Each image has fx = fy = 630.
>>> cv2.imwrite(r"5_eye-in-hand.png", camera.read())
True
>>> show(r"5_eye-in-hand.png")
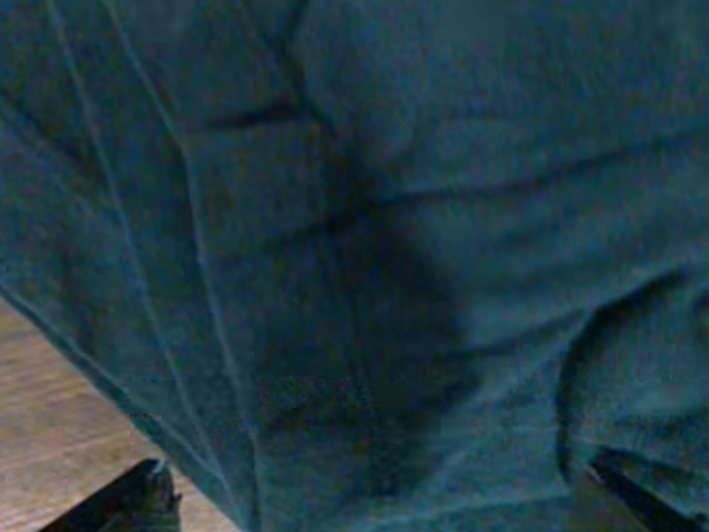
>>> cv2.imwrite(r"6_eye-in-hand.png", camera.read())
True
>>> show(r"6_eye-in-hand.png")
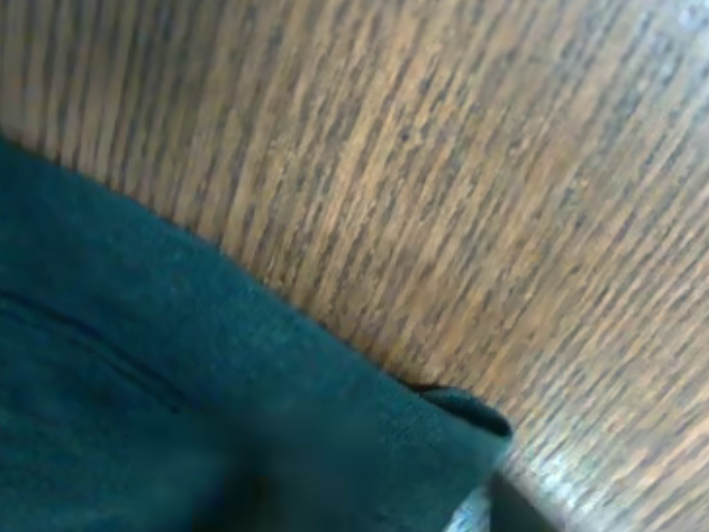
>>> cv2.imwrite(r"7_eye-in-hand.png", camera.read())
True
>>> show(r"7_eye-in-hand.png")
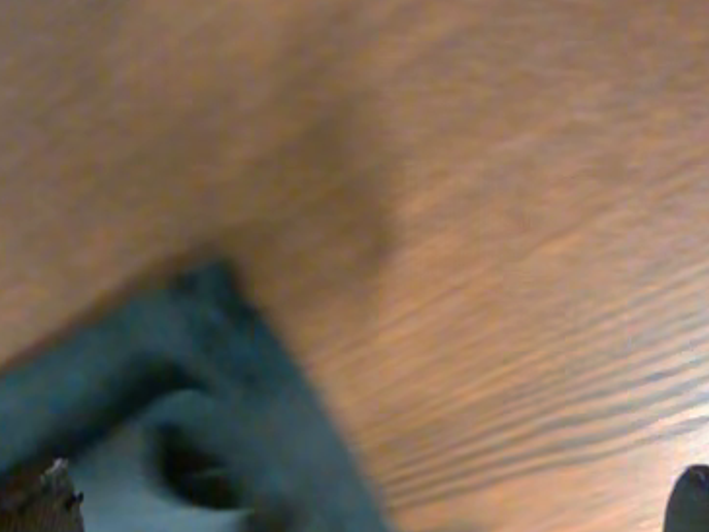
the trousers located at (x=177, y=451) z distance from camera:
21.1 cm
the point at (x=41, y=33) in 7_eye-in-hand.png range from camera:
21.3 cm
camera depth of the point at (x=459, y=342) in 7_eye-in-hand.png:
18.7 cm
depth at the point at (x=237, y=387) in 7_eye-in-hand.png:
20.5 cm
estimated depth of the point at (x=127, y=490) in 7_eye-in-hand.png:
21.4 cm
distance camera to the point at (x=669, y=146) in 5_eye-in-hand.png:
14.6 cm
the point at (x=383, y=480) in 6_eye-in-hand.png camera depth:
9.1 cm
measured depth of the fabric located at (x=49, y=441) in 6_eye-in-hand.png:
10.0 cm
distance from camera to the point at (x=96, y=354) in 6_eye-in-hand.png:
9.0 cm
